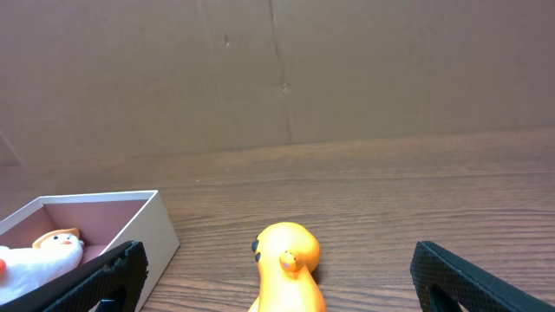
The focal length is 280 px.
Question: In this wrist-cam shot, is the orange toy located at (286,246) on the left or the right side of the fingers? Answer in a sentence.
Answer: Measured against the claw, the orange toy located at (286,246) lies right.

Question: Would the jaws have to travel up or down in the wrist-cam image to be aimed directly at the plush duck located at (31,265)? Answer in a sentence.
Answer: From the wrist cam's viewpoint, getting the tool on the plush duck located at (31,265) means going down.

Question: Please say distance from gripper finger tip until the box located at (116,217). Give it in millimeters. Answer in a sentence.
Answer: From the fingertips, the distance to the box comes to 374 millimetres.

Question: Checking alignment with the plush duck located at (31,265): does the arm go left or right? Answer in a sentence.
Answer: Relative to my fingers, the plush duck located at (31,265) is on my left.

